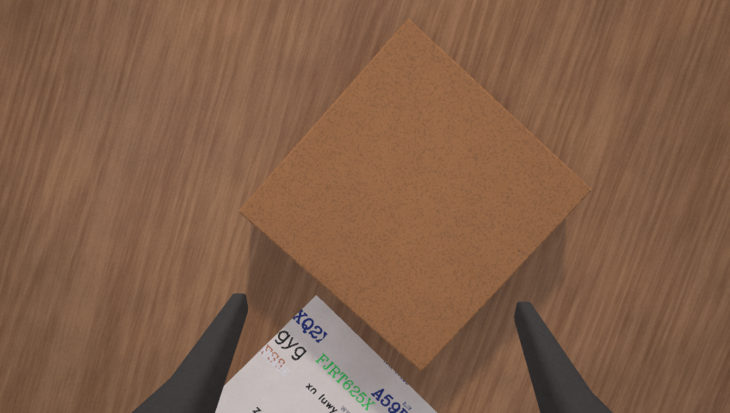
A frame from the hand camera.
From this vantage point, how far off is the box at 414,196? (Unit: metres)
about 0.191 m
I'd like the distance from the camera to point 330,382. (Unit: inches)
about 8.7 in
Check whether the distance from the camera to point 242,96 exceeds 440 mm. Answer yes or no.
no
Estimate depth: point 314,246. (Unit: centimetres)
about 19.2 cm
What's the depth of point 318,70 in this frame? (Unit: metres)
about 0.210 m
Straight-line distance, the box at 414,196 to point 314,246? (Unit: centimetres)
about 4.4 cm
